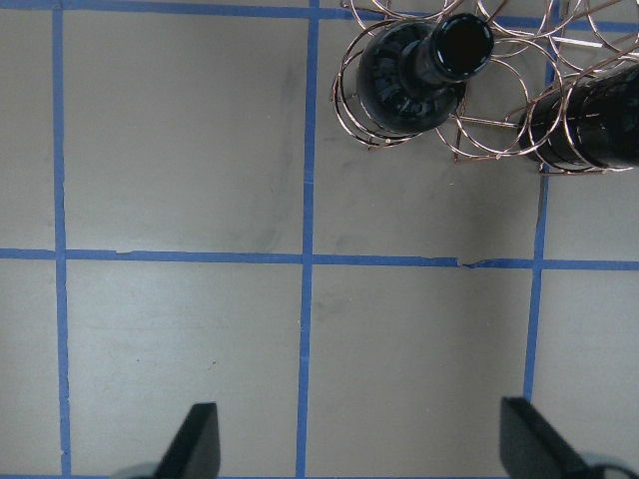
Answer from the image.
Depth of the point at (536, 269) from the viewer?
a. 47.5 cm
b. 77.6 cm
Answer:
a
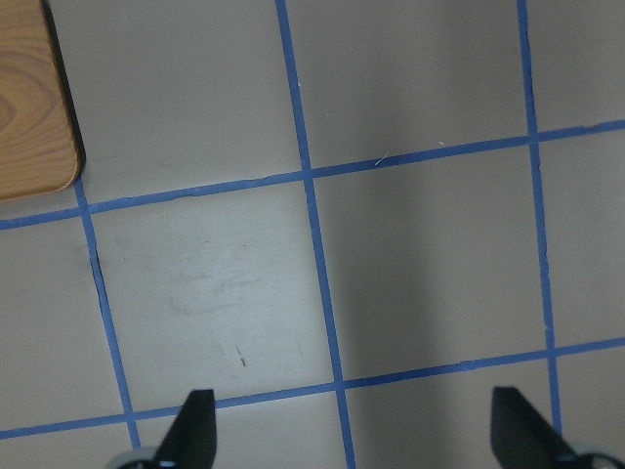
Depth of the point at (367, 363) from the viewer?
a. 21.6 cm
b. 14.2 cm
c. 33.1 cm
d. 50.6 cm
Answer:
d
